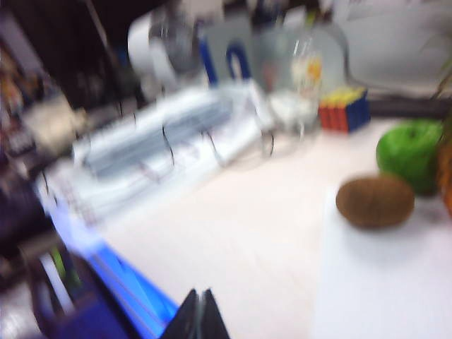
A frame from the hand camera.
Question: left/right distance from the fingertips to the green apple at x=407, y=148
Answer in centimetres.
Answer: Right: 18 centimetres.

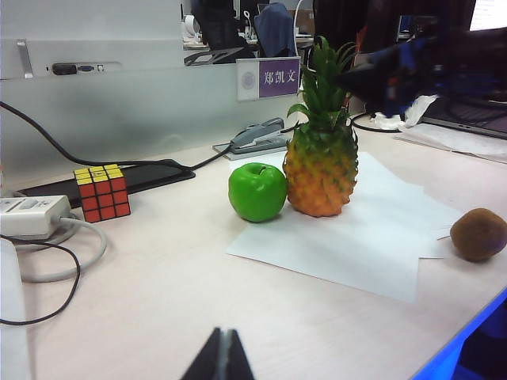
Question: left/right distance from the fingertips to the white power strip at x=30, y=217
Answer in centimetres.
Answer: Left: 25 centimetres.

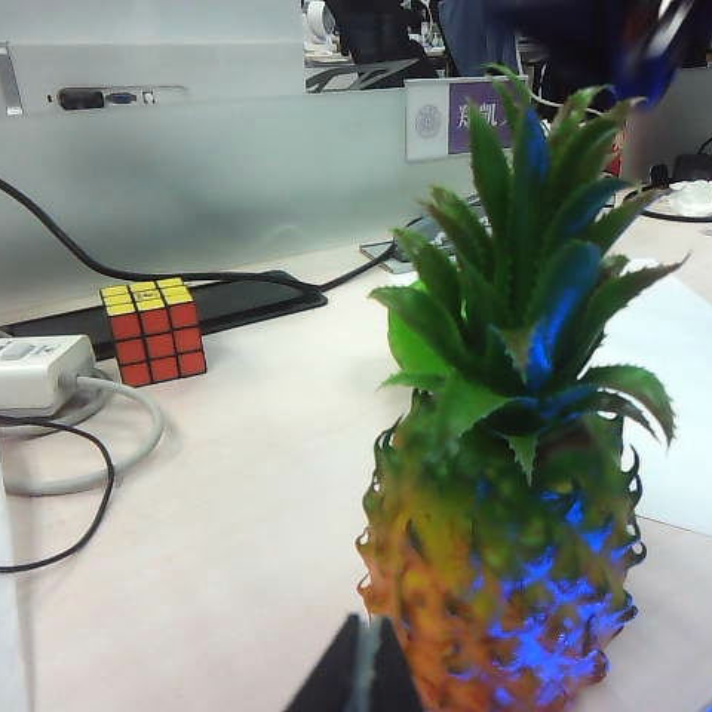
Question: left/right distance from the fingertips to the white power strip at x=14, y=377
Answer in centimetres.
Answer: Left: 25 centimetres.

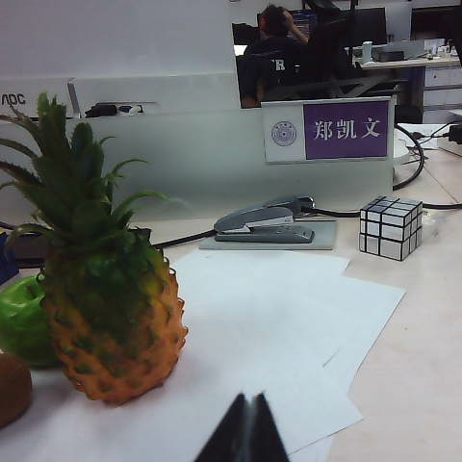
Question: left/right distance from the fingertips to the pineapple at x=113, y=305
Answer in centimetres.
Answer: Left: 11 centimetres.

